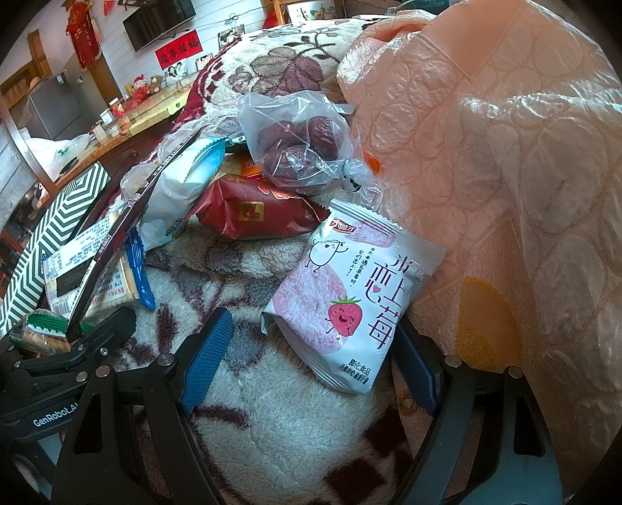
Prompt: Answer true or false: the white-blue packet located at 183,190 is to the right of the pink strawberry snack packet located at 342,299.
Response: false

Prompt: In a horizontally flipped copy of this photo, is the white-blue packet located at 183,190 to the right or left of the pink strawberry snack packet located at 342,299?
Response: right

